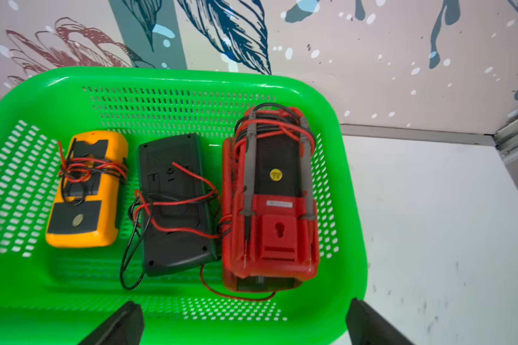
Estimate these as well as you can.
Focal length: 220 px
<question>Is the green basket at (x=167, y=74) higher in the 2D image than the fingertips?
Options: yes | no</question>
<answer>yes</answer>
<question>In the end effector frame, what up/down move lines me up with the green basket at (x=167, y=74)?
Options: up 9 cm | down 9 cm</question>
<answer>up 9 cm</answer>
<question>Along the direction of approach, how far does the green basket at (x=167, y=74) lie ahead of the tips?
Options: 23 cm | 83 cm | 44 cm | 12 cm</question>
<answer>23 cm</answer>
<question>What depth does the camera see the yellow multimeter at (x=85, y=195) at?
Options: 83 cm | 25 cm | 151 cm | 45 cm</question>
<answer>25 cm</answer>
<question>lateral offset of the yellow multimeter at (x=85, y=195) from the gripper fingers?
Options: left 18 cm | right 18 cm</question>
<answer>left 18 cm</answer>
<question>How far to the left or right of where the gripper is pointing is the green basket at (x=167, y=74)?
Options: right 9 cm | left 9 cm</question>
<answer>left 9 cm</answer>
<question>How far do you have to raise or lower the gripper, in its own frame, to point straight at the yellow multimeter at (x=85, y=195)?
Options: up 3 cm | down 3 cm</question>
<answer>down 3 cm</answer>
